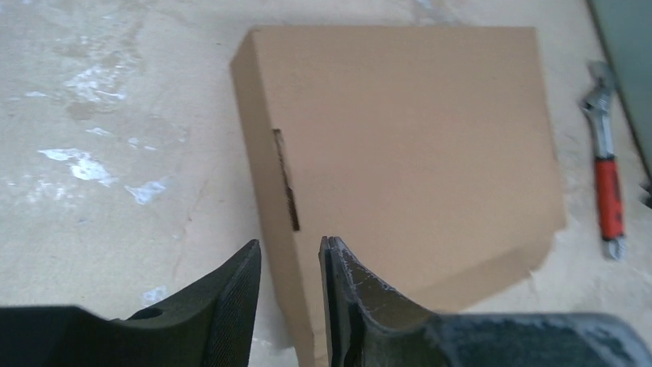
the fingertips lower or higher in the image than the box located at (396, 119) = lower
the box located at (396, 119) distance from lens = 23.2 cm
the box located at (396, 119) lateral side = right
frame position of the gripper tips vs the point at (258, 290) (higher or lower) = higher
